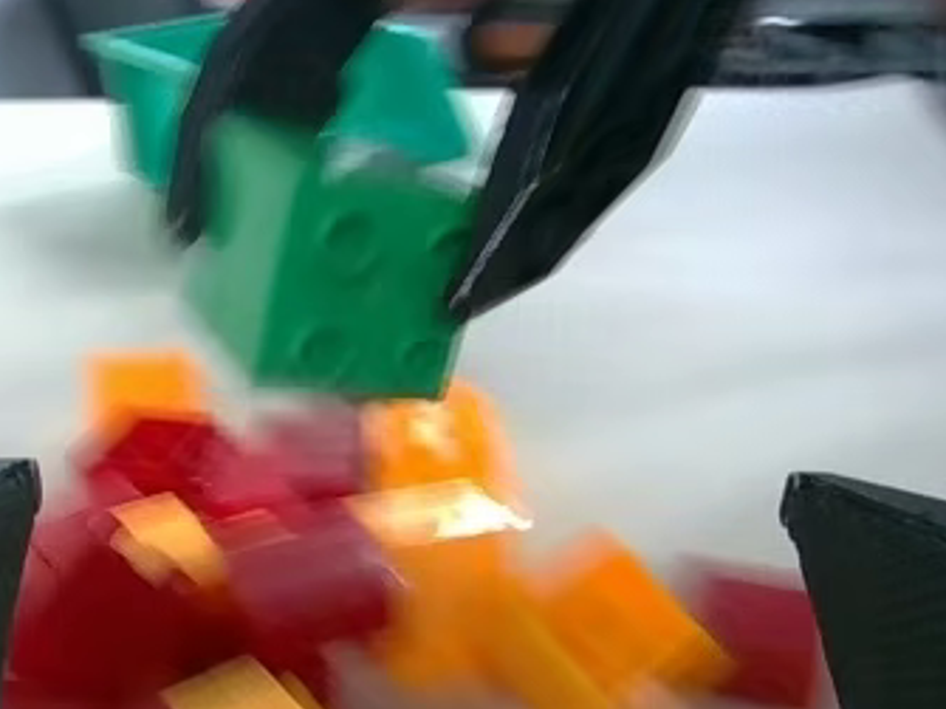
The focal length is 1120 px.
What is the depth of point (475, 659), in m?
0.24
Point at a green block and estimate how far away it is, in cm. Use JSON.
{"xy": [320, 269], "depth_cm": 17.5}
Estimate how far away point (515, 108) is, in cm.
16.8
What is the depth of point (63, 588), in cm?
20.6
